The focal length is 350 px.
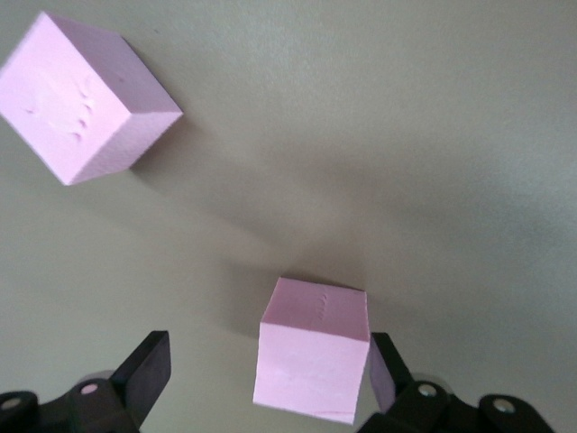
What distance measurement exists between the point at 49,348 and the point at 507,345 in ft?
1.241

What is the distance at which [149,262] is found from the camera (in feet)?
0.885

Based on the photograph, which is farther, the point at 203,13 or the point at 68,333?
the point at 68,333

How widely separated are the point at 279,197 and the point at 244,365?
146 millimetres

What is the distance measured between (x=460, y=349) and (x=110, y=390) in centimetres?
23.4

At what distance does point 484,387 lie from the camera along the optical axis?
257 mm

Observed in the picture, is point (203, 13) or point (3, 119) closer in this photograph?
point (203, 13)

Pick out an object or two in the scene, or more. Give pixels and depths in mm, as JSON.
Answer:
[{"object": "pink cube", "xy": [311, 352], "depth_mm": 201}]

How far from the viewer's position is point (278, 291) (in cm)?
23.5

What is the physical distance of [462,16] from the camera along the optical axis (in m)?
0.192

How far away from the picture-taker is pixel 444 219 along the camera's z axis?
0.226m

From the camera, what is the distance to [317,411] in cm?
21.2

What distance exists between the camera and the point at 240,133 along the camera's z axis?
0.754ft

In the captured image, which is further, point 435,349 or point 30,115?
point 435,349

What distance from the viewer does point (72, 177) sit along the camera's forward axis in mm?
193

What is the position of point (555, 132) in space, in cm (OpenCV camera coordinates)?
(15.4, -5.1, 20.1)

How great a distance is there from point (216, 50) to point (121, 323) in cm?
22.8

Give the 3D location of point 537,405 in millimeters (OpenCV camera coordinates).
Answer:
(181, 136, 255)
